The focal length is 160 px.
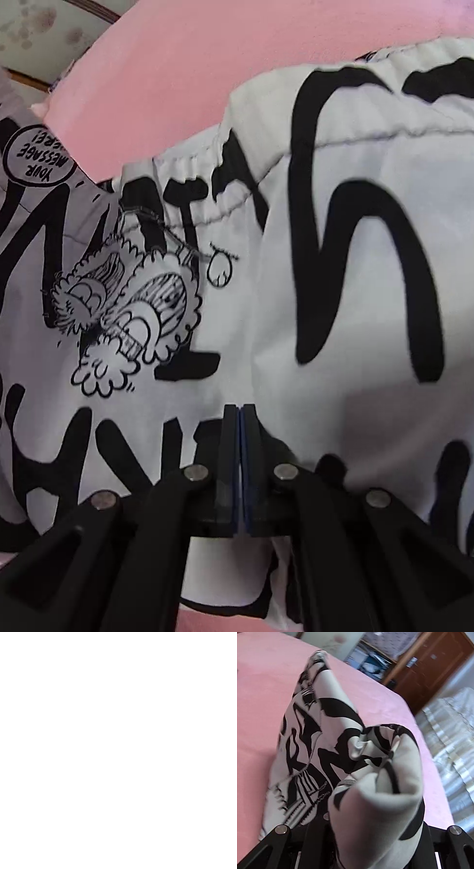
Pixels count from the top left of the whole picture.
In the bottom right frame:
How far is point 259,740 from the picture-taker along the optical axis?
1.018 ft

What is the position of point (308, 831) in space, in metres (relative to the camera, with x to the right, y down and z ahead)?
(-0.025, 0.042, 0.071)

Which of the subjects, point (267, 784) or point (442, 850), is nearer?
point (442, 850)

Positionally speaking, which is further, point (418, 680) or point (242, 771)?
point (418, 680)

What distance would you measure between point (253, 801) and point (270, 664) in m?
0.617

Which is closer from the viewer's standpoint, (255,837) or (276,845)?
(276,845)

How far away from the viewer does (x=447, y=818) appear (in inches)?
19.97

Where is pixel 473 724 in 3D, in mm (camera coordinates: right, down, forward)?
(1254, -278, 1312)

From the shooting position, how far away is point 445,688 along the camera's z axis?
284.7cm

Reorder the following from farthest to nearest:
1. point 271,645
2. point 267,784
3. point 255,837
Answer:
point 271,645 → point 267,784 → point 255,837

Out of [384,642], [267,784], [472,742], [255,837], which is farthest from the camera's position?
[384,642]

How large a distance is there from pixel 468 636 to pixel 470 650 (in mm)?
361

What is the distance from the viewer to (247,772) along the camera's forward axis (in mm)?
249

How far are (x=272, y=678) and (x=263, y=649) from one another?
0.342 meters

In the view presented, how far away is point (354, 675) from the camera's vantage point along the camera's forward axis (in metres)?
1.053

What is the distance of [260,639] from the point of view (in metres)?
0.671

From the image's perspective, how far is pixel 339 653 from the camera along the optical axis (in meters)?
1.824

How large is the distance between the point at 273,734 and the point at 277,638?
936 mm

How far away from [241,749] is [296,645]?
3.222ft

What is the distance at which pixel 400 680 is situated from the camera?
107.61 inches

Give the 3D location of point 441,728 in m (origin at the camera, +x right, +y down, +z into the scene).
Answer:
(0.961, -0.245, 1.566)

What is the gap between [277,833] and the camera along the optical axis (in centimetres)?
6.6

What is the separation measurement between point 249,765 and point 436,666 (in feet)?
11.150
